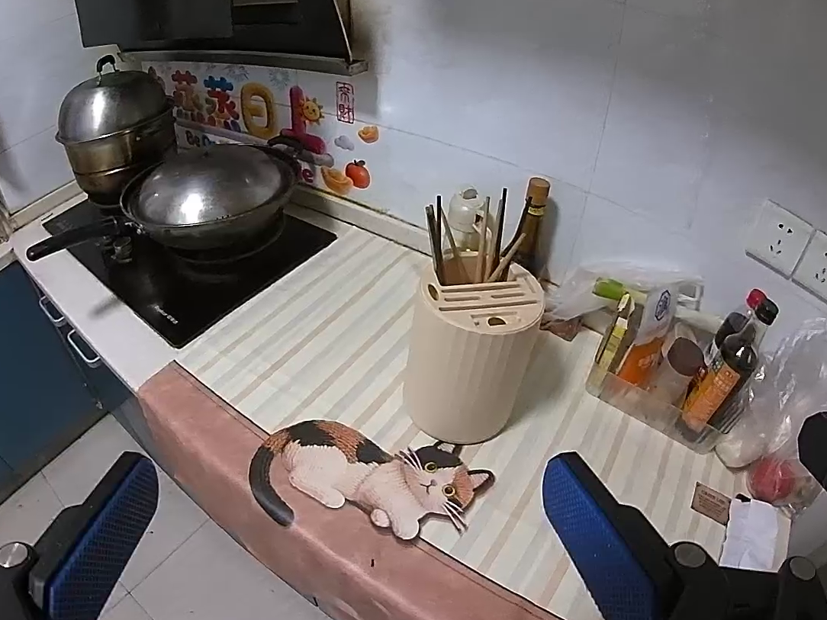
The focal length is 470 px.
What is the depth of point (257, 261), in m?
0.868
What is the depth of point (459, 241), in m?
0.733
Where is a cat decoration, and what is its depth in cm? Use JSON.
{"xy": [333, 462], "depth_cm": 56.1}
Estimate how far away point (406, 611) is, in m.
0.427
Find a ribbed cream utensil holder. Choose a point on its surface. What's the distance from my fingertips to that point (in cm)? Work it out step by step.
Where the fingertips would meet: at (346, 439), depth ≈ 13.1 cm
Ribbed cream utensil holder: at (477, 332), depth ≈ 44.9 cm
Forward = object depth - fingertip depth = 44.9 - 13.1 = 31.8 cm
Right of the fingertips ≈ 12.9 cm
Down from the fingertips ≈ -2.1 cm
Distance = √(forward² + right² + down²) = √(31.8² + 12.9² + (-2.1)²) = 34.4 cm
